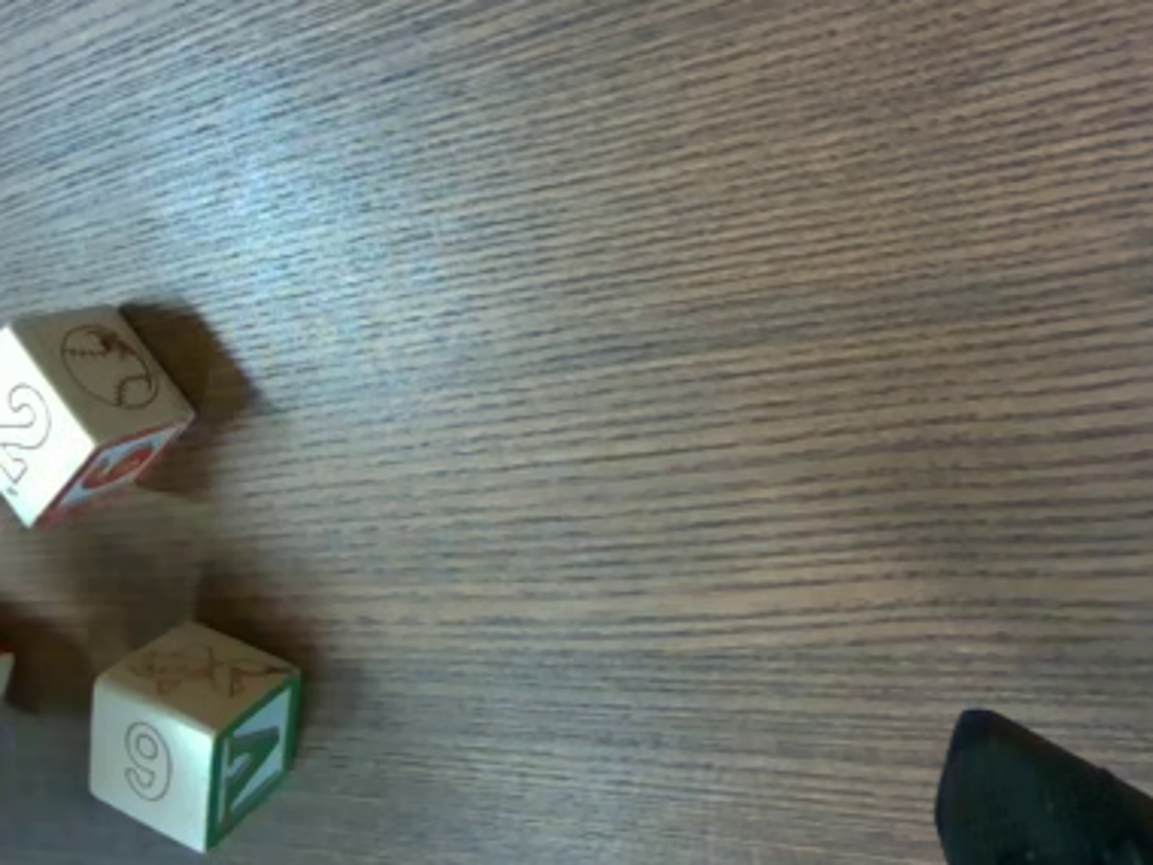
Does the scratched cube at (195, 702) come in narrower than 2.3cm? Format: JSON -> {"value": false}
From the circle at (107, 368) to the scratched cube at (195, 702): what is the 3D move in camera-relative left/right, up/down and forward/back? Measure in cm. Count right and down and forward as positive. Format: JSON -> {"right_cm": 1.8, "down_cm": 6.5, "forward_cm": -0.2}
